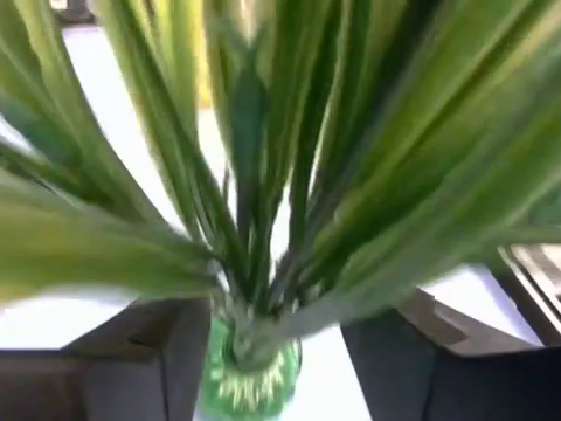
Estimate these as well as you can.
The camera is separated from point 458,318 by 7.2 cm.
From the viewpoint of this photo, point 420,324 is 7.0 cm away.
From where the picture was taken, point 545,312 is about 30.5 cm away.
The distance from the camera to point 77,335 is 23.0 cm.
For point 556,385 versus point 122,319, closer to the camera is point 556,385.
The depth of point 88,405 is 3.3 cm.
